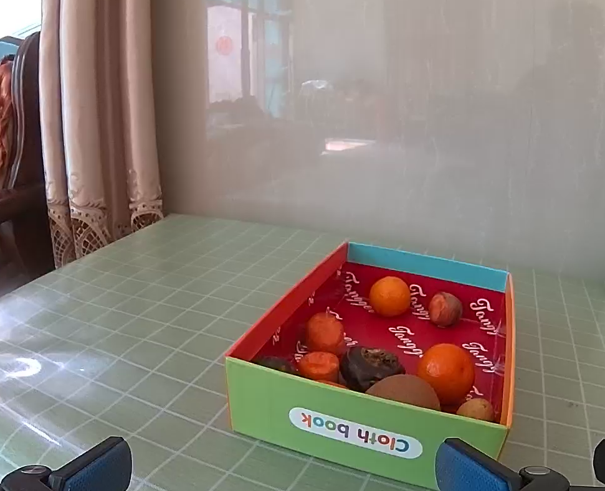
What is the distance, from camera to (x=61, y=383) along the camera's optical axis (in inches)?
12.52

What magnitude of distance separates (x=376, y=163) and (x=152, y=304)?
0.383 meters

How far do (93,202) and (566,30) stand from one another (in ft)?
2.519

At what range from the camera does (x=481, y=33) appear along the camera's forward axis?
560 millimetres

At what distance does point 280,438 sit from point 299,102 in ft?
1.792

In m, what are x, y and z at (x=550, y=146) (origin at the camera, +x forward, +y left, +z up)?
(0.562, -0.333, 0.147)

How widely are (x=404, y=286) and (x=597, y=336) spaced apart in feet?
0.718

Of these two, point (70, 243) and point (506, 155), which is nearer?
point (506, 155)

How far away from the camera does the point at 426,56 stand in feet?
1.971

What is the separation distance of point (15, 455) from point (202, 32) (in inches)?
27.42

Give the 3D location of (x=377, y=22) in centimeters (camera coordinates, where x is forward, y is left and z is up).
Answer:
(61.4, -10.8, 32.6)

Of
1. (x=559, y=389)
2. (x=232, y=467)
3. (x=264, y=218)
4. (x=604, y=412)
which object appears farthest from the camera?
(x=264, y=218)

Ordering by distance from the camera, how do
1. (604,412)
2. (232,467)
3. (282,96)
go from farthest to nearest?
1. (282,96)
2. (604,412)
3. (232,467)

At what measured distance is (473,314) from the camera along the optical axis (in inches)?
16.98

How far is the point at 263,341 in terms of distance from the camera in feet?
1.019

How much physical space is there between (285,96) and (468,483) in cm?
66.8

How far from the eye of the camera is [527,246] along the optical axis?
0.607 meters

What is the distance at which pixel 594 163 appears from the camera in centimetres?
54.0

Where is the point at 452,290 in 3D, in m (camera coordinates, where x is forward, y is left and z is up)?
(0.433, -0.145, -0.040)

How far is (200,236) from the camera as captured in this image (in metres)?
0.661

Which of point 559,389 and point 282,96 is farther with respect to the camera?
point 282,96

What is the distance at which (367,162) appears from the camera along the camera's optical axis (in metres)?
0.677
